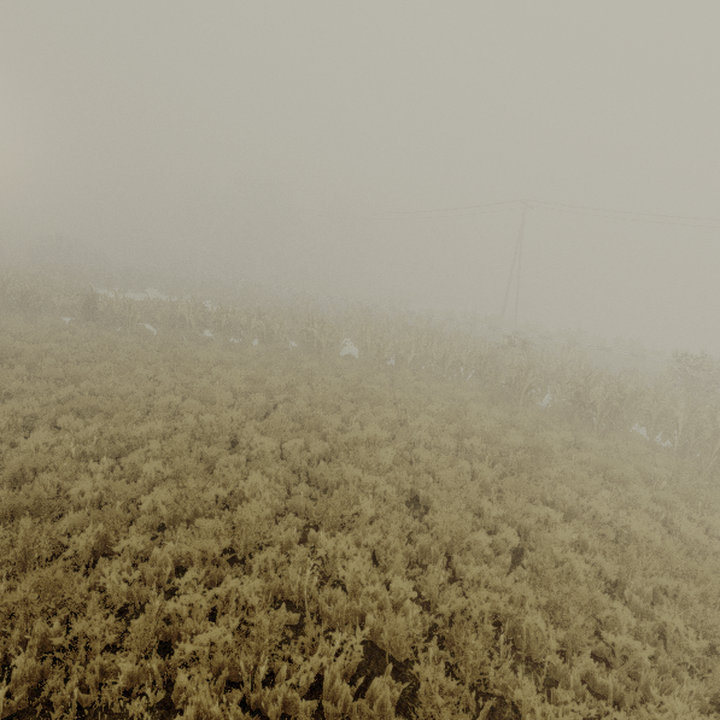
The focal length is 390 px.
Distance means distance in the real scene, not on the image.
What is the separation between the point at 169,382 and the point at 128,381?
1.10 metres

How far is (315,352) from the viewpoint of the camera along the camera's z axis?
17489 millimetres

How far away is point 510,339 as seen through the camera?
1987 centimetres

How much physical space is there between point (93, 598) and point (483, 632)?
4.72 metres

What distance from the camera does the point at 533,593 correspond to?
18.5 feet

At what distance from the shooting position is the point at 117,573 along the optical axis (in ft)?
15.4

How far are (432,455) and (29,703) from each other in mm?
7285

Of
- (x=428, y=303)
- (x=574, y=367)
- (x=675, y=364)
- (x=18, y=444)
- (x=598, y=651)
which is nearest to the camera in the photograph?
(x=598, y=651)

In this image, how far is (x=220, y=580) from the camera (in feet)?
17.9

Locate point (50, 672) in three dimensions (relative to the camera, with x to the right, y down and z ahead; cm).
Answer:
(-314, 316, 404)

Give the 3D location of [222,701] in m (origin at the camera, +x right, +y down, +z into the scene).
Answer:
(-1.36, 3.37, 3.93)

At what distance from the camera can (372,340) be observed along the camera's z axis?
17.9 metres

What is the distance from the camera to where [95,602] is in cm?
448

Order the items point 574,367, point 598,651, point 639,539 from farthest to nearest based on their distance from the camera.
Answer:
point 574,367, point 639,539, point 598,651

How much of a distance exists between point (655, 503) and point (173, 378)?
13.8m

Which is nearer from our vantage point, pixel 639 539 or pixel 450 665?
pixel 450 665

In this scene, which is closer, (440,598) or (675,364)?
(440,598)

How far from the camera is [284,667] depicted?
4.07 m

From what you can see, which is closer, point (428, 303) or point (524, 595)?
point (524, 595)

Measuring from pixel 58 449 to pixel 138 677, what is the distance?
5.21m

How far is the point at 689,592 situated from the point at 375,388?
918 centimetres

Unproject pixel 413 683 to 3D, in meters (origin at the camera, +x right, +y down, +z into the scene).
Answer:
(0.60, 3.65, 4.47)

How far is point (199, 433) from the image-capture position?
8913 mm
